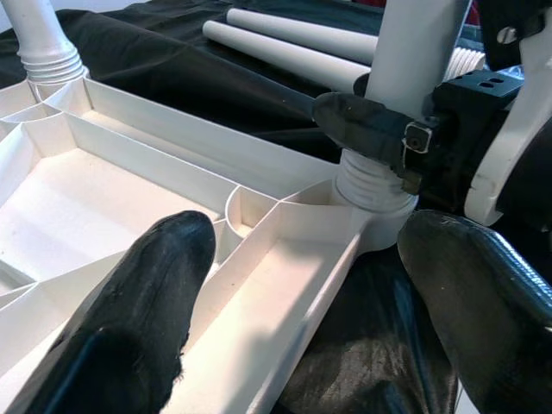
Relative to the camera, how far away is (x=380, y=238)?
20.9 centimetres

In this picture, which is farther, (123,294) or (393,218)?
(393,218)

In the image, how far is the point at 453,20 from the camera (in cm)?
13.9

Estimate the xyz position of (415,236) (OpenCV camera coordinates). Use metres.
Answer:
(0.036, 0.008, 0.093)

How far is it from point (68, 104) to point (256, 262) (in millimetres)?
226

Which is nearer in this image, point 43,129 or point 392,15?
point 392,15

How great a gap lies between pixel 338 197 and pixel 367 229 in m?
0.025

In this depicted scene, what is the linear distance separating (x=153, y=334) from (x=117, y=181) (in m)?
0.222

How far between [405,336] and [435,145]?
100 mm

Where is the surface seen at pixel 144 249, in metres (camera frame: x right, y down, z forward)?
(-0.028, 0.009, 0.072)

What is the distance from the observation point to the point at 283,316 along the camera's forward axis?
0.184 m

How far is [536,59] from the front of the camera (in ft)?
0.376

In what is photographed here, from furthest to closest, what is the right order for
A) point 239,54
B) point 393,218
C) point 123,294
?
point 239,54, point 393,218, point 123,294

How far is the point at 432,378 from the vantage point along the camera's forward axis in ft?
0.554

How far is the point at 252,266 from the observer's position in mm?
201

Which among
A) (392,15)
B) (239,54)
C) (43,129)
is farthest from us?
(239,54)

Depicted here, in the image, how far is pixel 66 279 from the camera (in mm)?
167

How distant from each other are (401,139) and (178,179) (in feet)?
0.513

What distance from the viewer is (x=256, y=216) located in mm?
221

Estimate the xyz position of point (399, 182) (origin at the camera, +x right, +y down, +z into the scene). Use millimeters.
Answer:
(63, -13, 184)

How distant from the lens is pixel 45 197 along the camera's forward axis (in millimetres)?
246

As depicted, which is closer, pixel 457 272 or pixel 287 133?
pixel 457 272

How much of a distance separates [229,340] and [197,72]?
0.814ft
